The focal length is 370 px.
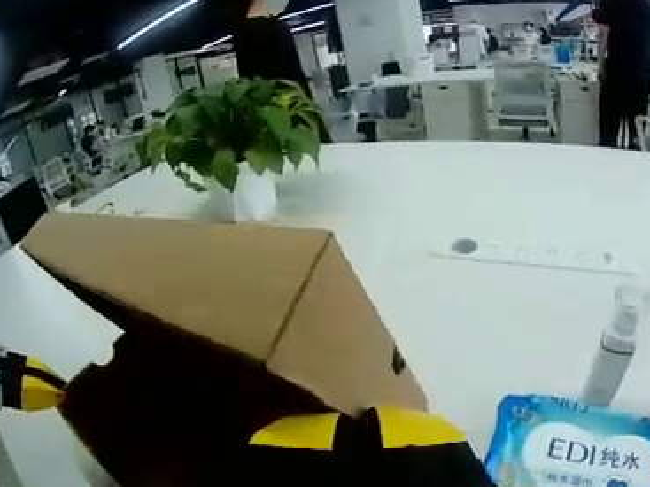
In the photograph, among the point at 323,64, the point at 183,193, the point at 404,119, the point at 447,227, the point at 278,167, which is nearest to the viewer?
the point at 447,227

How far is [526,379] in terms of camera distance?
0.287 metres

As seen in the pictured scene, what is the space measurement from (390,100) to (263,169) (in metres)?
4.081

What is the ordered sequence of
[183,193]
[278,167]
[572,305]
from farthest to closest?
[183,193]
[278,167]
[572,305]

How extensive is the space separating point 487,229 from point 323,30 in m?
5.823

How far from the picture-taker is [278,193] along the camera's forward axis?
0.888 m

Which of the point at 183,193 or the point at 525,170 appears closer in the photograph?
the point at 525,170

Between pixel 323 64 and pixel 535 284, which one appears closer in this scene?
pixel 535 284

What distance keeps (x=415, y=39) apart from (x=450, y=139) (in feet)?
9.137

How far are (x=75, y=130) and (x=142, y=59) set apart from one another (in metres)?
1.689

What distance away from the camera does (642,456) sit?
6.06 inches

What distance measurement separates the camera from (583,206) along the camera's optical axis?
53.0cm

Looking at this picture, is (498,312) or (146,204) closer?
(498,312)

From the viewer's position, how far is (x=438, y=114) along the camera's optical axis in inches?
116.86

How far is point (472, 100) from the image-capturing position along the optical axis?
281.7cm

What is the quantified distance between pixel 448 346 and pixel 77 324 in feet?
1.929

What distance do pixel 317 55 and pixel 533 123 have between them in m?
3.992

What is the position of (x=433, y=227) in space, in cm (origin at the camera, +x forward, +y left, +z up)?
(57.8, -17.2, 2.6)

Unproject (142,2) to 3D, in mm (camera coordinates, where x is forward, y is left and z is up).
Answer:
(3967, 2624, 3335)

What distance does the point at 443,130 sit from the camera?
301.2cm

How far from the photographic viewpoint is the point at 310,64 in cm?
551.8

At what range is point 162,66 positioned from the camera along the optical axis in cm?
573.0

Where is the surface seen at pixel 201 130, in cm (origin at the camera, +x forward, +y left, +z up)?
(62.3, 22.4, 20.2)
